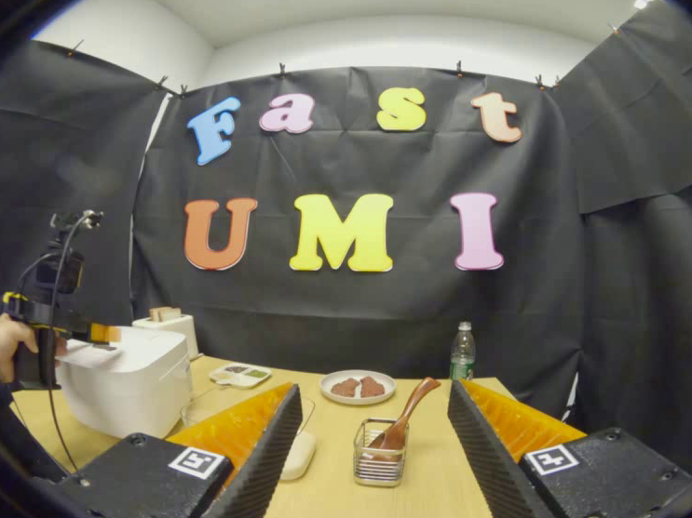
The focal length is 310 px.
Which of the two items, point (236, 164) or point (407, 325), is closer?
point (407, 325)

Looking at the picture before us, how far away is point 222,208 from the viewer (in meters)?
1.031

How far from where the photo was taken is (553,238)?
2.802ft

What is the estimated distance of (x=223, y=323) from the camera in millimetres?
987

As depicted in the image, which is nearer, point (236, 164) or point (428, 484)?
point (428, 484)

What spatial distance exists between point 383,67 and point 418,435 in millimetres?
1409

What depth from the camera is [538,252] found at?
2.843ft

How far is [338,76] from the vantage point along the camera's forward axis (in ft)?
3.342

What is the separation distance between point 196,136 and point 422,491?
1455 mm

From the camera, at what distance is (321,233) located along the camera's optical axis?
0.999 meters

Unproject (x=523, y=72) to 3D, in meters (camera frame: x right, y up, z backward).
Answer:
(0.805, 1.025, -0.948)

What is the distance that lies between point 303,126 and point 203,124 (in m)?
0.465

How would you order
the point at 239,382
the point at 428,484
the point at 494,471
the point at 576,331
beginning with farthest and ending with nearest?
1. the point at 576,331
2. the point at 239,382
3. the point at 428,484
4. the point at 494,471

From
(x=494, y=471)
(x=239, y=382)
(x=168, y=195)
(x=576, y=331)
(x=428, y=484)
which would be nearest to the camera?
(x=494, y=471)

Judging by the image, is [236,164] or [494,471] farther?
[236,164]

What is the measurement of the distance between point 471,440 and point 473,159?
104.6 cm

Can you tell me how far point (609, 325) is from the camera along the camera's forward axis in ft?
2.162

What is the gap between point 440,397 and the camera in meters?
0.644

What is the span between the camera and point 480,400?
0.376 ft

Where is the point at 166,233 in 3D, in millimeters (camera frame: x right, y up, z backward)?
(-709, 118, -1019)

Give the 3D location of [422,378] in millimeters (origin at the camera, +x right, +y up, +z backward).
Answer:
(249, -450, -895)

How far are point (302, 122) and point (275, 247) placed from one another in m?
0.556

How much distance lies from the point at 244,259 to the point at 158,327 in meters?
0.413
